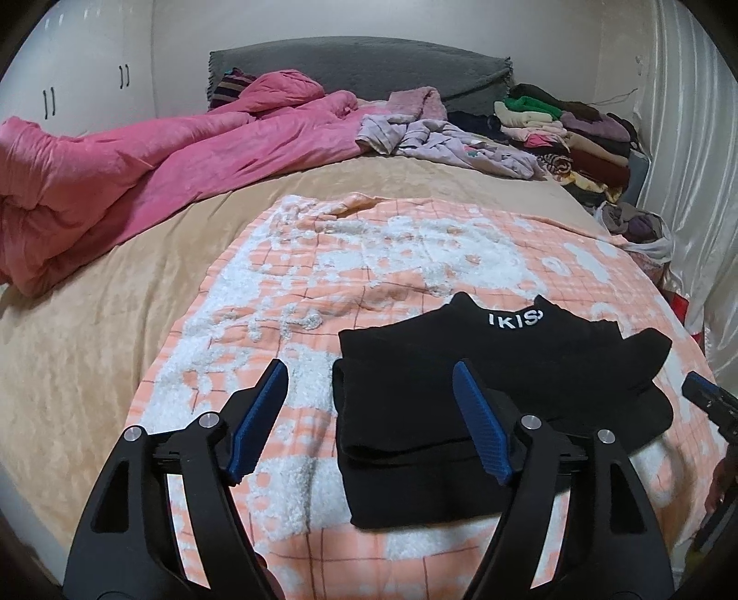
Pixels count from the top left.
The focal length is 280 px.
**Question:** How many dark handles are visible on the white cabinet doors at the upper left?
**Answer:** There are four dark handles visible.

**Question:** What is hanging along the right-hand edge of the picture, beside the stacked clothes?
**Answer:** A pale, shiny curtain

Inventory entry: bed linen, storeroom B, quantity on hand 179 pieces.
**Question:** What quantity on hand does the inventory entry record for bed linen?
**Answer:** 179 pieces

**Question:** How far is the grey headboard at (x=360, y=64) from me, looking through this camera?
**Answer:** 1418 mm

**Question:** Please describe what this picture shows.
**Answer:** The picture shows a bedroom in which gripper jaws are positioned over a bed holding bedding, a partly folded garment and piles of clothes.

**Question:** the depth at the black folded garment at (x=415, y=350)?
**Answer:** 266 mm

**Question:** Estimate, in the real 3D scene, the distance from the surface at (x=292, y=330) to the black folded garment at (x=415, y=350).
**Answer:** 131 mm

